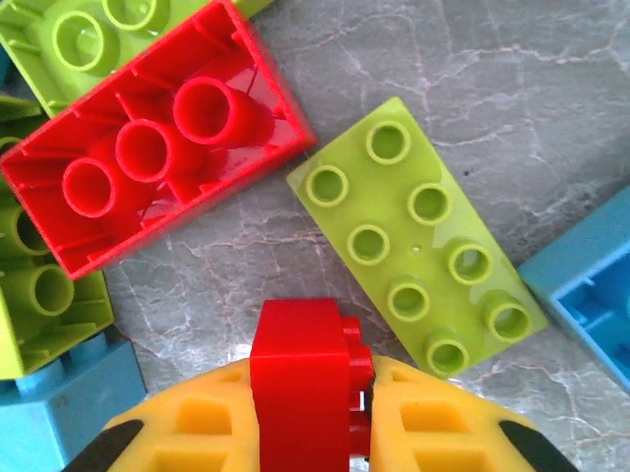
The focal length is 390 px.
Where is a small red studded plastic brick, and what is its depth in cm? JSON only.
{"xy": [308, 369], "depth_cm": 7.4}
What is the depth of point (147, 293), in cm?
11.2
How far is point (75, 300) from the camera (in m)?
0.110
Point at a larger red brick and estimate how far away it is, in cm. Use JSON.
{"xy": [148, 157], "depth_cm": 8.6}
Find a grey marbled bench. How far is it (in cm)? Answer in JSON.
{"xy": [246, 251], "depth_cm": 10.5}
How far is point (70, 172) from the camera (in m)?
0.084
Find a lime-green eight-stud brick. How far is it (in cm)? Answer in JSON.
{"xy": [418, 261], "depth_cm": 8.9}
